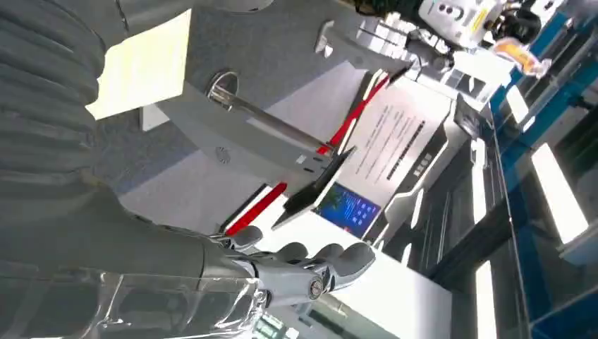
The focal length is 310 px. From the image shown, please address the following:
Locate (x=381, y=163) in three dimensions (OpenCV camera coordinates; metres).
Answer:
(1.722, -0.179, 6.438)

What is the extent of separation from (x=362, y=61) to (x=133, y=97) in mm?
3063

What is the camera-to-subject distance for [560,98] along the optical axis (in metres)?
3.291

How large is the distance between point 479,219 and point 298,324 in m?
2.374

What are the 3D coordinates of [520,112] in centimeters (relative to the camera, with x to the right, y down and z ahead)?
(285.8, -76.9, 391.2)

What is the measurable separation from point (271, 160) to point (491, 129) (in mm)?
4361

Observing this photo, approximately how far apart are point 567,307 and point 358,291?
167.8 centimetres

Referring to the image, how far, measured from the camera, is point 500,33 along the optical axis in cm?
169.1

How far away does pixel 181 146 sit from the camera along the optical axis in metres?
2.117

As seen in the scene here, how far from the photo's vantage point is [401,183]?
6364mm

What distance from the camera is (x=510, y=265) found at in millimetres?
2560

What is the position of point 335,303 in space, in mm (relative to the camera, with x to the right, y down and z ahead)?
(359, 1314, 3044)

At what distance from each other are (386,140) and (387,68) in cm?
332.2

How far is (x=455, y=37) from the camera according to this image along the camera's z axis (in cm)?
167.1

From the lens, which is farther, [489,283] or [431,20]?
[489,283]

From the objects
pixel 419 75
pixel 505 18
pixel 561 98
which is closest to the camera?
pixel 505 18

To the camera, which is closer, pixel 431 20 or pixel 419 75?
pixel 431 20

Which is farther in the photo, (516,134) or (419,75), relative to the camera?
(419,75)

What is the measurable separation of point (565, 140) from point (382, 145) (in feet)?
11.530

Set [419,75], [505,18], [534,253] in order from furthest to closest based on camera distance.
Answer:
1. [419,75]
2. [534,253]
3. [505,18]

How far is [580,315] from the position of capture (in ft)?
5.743

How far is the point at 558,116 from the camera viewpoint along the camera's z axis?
10.943 ft

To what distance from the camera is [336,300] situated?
301.9cm
